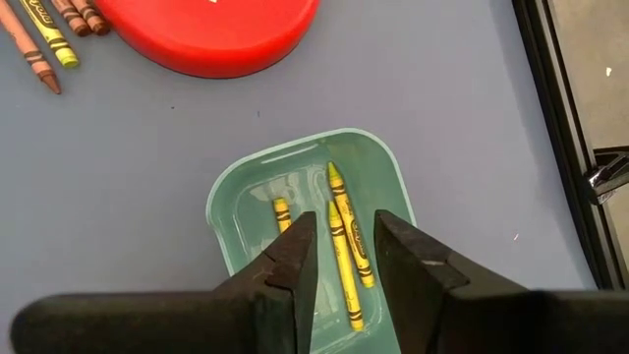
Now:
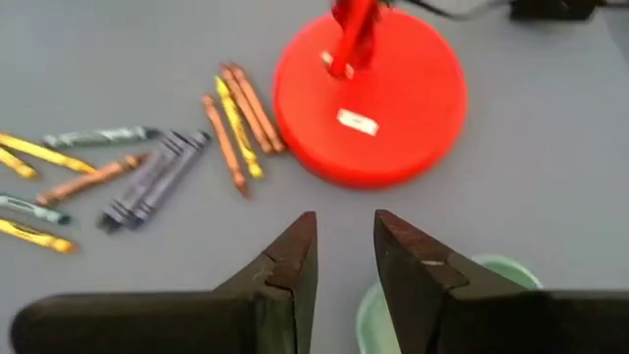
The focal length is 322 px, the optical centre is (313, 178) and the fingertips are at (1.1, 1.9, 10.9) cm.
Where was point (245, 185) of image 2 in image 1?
[53, 77]
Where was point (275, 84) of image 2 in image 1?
out of view
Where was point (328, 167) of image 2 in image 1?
[176, 52]
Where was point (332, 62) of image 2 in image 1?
out of view
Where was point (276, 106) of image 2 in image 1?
out of view
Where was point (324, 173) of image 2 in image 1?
[169, 59]
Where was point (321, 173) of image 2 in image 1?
[163, 58]
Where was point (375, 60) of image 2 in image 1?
out of view
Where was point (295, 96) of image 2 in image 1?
out of view
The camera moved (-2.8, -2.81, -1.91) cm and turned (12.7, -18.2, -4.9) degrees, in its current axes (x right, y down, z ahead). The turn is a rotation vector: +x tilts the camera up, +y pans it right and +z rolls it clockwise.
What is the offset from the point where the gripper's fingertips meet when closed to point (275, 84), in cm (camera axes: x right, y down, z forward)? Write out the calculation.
In image 1: out of view, so can't triangulate
Estimated depth ≈ 24.3 cm
Right of the camera = (x - centre x) * depth / focal length = (275 - 313) * 24.3 / 322 = -2.9 cm
Down from the camera = (y - centre y) * depth / focal length = (84 - 178) * 24.3 / 322 = -7.1 cm
From the fingertips = (right, down, depth) - fingertips = (-2.9, -7.1, 24.3) - (1.1, 1.9, 10.9) = (-4.0, -9.0, 13.4) cm
Would closing now pinch that exact spot? no
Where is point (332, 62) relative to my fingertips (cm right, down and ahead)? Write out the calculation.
In image 1: out of view, so can't triangulate
Estimated depth ≈ 19.6 cm
Right of the camera = (x - centre x) * depth / focal length = (332 - 313) * 19.6 / 322 = 1.2 cm
Down from the camera = (y - centre y) * depth / focal length = (62 - 178) * 19.6 / 322 = -7.1 cm
From the fingertips = (right, down, depth) - fingertips = (1.2, -7.1, 19.6) - (1.1, 1.9, 10.9) = (0.1, -9.0, 8.7) cm
Would closing now pinch that exact spot? no
